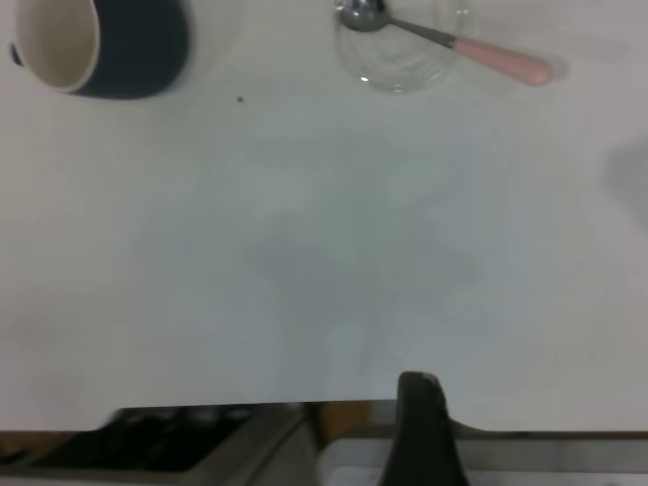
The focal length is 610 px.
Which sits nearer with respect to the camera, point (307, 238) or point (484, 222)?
point (484, 222)

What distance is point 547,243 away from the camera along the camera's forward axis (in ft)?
1.251

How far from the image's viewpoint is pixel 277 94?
0.439 meters

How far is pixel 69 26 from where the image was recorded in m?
0.414

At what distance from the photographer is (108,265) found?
1.854 feet

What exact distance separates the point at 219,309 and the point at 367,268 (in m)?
0.145

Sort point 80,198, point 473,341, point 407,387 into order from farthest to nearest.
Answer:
1. point 80,198
2. point 473,341
3. point 407,387

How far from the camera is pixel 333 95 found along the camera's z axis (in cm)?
42.0

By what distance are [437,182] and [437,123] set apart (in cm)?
3.8

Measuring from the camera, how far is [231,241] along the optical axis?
49.3cm

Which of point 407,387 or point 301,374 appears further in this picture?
point 301,374

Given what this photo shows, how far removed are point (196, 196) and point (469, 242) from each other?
22.1cm

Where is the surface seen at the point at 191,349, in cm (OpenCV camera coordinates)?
(-11.2, 9.0, 54.6)

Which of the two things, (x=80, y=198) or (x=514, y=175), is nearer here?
(x=514, y=175)

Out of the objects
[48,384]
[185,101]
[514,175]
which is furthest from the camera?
[48,384]

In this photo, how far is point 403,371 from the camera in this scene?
0.452m

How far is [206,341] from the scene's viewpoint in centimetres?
53.5

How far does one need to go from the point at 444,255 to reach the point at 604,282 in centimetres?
9.7

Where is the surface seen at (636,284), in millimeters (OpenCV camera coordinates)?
(186, 21, 364)

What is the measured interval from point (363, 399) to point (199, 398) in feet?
0.543

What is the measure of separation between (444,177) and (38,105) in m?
0.372

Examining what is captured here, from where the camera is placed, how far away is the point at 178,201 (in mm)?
507

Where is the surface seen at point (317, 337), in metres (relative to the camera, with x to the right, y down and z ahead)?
(-0.001, 0.070, 0.480)
